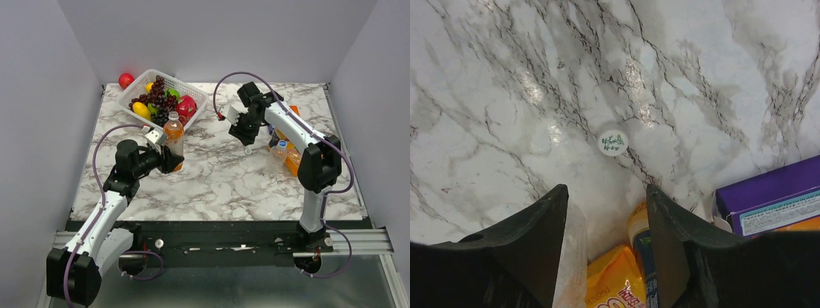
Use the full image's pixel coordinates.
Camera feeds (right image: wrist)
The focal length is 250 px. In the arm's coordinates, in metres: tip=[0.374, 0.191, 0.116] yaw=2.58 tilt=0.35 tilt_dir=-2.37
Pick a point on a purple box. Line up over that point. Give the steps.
Purple box: pixel (775, 199)
Spot straight below the gripper: (600, 121)
Gap right in the picture ≈ 0.172 m
Gap up in the picture ≈ -0.077 m
Picture right, in the arm's axes = (cos(yaw), sin(yaw)) = (cos(2.58), sin(2.58)) = (-0.846, 0.533)
Picture up, in the arm's axes = (-sin(yaw), cos(yaw)) = (-0.533, -0.846)
Move = gap right × picture right + gap up × picture up = 0.172 × (-0.846, 0.533) + (-0.077) × (-0.533, -0.846) = (-0.104, 0.157) m
Target = tip + move = (0.374, 0.191) + (-0.104, 0.157) = (0.270, 0.348) m
Length of the move = √((-0.104)² + 0.157²) = 0.188 m
Lined up already (within 0.02 m)? 0.188 ≥ 0.02, so no
